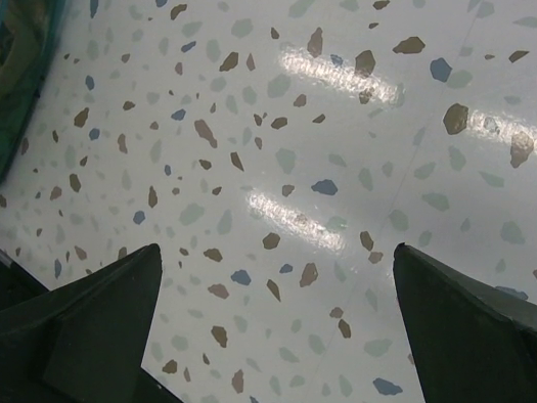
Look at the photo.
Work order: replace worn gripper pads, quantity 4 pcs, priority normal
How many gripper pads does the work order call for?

4 pcs

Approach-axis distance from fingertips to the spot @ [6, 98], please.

The spot @ [6, 98] is 25.7 cm ahead.

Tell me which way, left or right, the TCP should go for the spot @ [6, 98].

The spot @ [6, 98]? left.

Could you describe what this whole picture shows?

A camera looks over a shiny white surface scattered with brown, blue and pale green flecks. Two dark gripper fingers poke in from the bottom left and bottom right. Part of a dark greenish object shows in the upper left corner, and streaks of light reflect off the surface.

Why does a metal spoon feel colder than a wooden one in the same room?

Metal conducts heat away from your hand faster than wood does, so it feels colder even at the same temperature.

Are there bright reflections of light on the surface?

Yes, several bright streaks of light are reflected on it.

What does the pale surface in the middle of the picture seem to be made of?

It looks like terrazzo or a terrazzo-patterned material with a smooth, glossy finish.

